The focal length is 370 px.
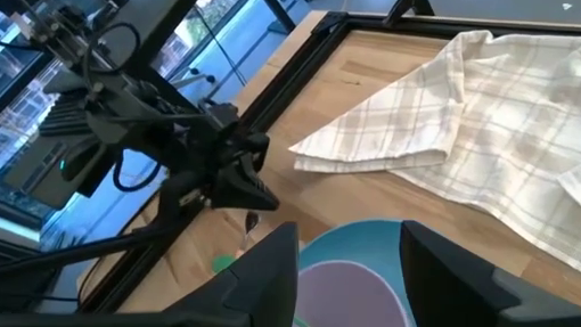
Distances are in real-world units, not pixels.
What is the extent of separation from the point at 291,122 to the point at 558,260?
1.475ft

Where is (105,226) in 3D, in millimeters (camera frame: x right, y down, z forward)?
(-1350, 462, 2803)

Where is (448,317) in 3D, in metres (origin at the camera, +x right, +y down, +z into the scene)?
(0.032, 0.031, 0.072)

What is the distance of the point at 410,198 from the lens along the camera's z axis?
42.3 centimetres

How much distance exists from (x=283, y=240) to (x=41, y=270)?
60.6 centimetres

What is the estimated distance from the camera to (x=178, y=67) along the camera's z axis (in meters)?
3.349

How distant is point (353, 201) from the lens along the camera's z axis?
473mm

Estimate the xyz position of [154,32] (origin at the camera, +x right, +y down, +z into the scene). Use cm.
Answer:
(-36.6, -35.5, 103.8)

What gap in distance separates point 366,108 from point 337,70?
156mm

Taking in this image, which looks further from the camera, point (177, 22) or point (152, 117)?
point (177, 22)

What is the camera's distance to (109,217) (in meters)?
2.851

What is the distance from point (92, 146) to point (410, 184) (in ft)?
2.694

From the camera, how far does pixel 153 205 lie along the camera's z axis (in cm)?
76.2

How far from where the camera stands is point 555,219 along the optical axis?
31.4 centimetres

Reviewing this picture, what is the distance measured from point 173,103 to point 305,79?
1.822 ft

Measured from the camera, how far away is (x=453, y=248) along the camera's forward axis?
82mm

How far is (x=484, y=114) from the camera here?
1.373 feet

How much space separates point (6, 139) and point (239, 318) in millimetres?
3856

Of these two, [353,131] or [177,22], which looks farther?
[177,22]

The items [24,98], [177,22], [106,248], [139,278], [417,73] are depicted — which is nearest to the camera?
[417,73]

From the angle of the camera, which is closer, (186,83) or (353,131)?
(353,131)

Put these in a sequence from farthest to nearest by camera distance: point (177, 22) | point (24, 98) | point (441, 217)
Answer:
point (24, 98) > point (177, 22) > point (441, 217)

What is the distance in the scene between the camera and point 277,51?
83.4 cm
